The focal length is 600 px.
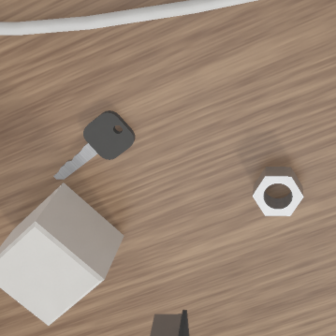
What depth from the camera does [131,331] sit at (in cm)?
31.5

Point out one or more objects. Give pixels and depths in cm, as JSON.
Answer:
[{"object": "block", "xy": [55, 256], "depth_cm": 25.6}, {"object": "nut", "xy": [282, 203], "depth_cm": 26.4}, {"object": "key", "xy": [100, 141], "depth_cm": 26.9}]

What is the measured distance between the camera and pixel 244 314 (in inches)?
11.79

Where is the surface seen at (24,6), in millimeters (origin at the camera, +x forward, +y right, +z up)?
(252, -57, 65)

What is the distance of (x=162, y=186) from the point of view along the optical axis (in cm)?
27.6

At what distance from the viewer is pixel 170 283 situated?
29.9 centimetres

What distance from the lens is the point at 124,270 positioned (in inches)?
11.79

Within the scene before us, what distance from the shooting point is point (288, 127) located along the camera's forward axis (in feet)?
0.833

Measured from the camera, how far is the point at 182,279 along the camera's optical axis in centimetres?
29.6

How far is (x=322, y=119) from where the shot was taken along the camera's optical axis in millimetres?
250
